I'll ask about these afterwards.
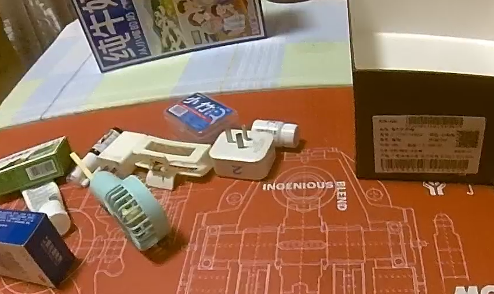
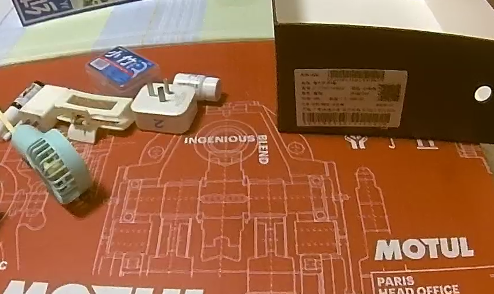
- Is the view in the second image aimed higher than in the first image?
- No.
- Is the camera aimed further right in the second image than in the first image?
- Yes.
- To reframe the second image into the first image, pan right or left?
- Left.
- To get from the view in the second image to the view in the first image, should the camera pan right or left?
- Left.
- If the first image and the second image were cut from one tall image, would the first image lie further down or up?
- Up.
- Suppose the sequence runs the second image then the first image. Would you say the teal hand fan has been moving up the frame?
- No.
